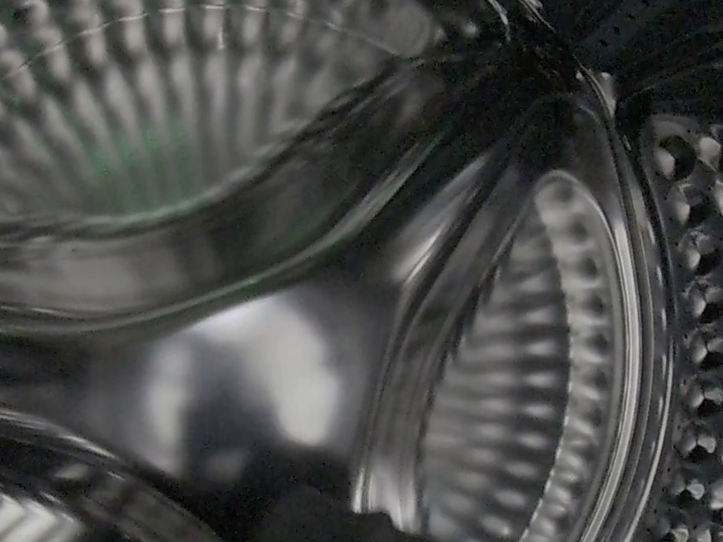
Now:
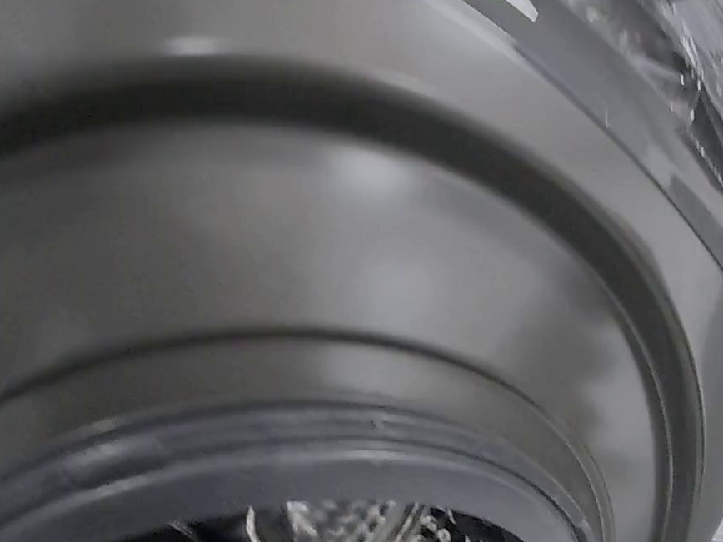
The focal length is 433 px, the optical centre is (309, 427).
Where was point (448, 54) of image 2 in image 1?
out of view
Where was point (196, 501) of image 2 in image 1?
moved
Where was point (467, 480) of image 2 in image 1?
moved
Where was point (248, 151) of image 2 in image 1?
out of view
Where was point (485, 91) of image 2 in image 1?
out of view
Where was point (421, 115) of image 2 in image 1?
out of view
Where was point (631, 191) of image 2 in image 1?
out of view
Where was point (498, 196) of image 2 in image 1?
out of view
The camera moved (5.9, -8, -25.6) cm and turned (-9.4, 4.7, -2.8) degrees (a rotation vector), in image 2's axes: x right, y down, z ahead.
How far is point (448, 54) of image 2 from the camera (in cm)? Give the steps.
In image 1: out of view, so can't triangulate
Depth ≈ 6.3 cm
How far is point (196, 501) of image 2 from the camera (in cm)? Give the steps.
In image 1: it moved, so can't triangulate
Depth ≈ 9.0 cm
